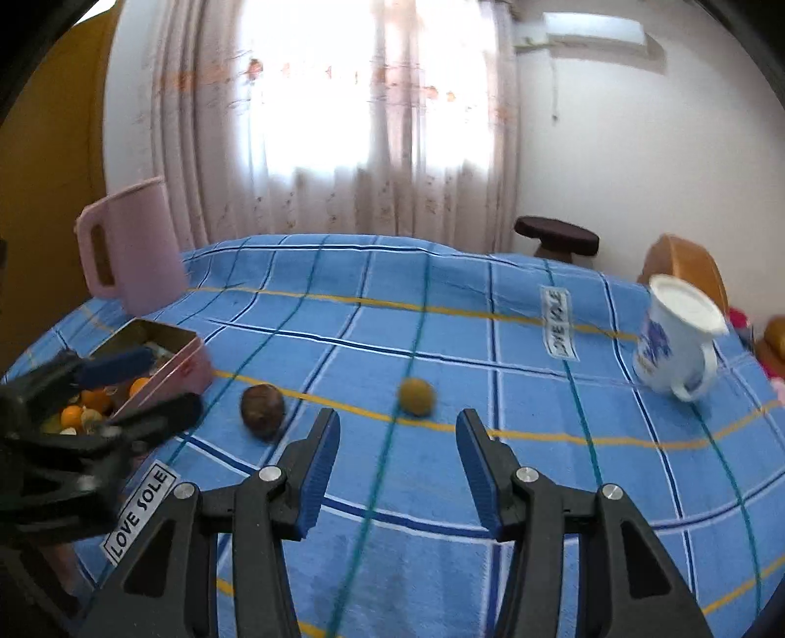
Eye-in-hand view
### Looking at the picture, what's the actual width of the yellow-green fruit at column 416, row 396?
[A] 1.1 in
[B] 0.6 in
A

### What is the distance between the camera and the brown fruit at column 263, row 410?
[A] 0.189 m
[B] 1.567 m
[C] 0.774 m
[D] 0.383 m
A

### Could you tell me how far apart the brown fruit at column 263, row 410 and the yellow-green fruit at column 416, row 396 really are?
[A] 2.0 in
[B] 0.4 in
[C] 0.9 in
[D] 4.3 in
D

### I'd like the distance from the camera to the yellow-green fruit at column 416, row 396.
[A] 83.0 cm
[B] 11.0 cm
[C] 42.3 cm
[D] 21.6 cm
D

